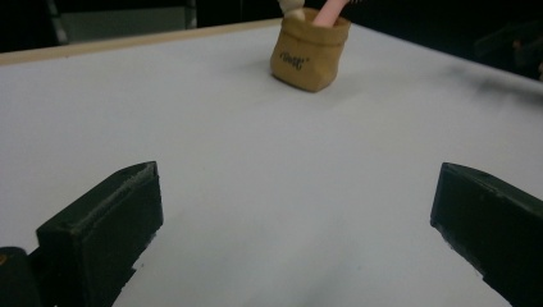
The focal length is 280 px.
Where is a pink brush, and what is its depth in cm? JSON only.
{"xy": [328, 14], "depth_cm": 32.4}
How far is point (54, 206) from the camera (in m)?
0.16
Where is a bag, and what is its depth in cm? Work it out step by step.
Pixel: (304, 62)
Edges: (277, 40), (339, 58)
Size in pixels = sqrt((339 - 277)^2 + (58 - 40)^2) = 65 px
Real size ≈ 7.5 cm
Depth = focal length * real size / size in pixels = 280 * 7.5 / 65 = 32.3 cm
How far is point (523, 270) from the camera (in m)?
0.06
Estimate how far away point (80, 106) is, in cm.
24.8
